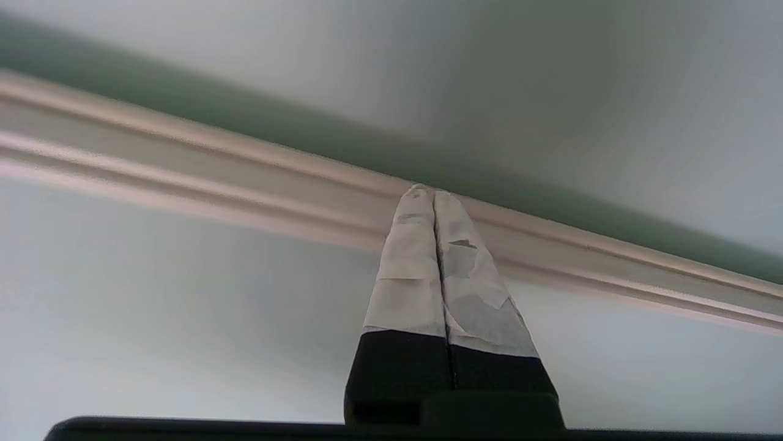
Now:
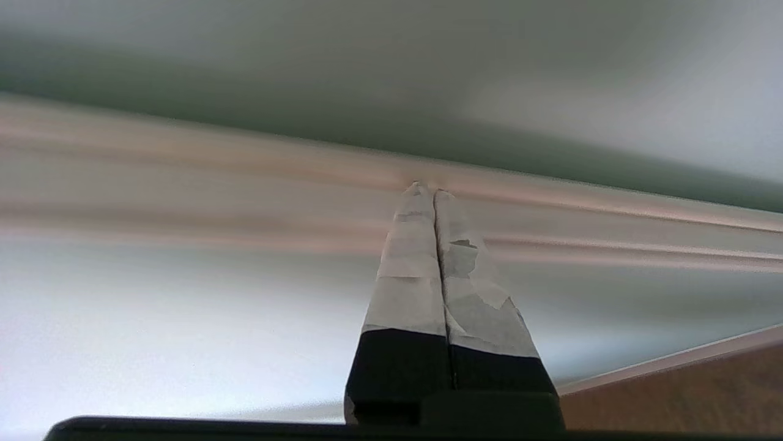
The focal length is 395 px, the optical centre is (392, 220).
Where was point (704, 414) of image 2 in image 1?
out of view
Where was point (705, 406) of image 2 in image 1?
out of view
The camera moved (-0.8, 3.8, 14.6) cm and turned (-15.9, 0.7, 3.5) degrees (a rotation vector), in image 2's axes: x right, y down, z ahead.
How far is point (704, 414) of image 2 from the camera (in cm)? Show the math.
Same point in image 1: out of view, so can't triangulate
Depth by eye ≈ 53.8 cm
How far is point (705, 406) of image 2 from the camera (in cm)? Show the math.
Same point in image 1: out of view, so can't triangulate
Depth by eye ≈ 53.7 cm
